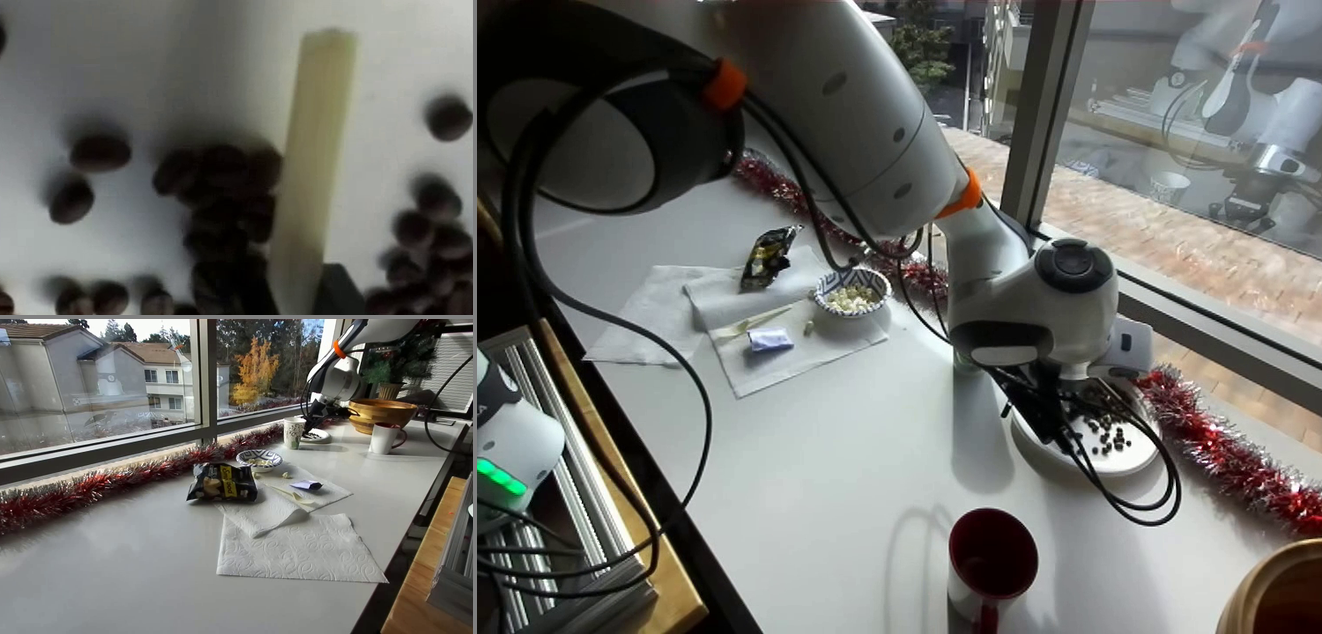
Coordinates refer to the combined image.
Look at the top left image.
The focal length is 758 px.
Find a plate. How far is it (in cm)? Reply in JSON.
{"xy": [109, 46], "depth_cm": 13.6}
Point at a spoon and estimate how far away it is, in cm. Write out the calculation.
Pixel: (319, 119)
Edges: (276, 211), (329, 216)
Span in pixels = √((329 - 276)² + (216 - 211)²) = 53 px
Physical span ≈ 1.0 cm
Depth = focal length · physical span / span in pixels = 758 · 1.0 / 53 = 14.3 cm
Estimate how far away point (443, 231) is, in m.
0.175
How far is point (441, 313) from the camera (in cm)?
19.3
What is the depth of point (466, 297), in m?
0.188
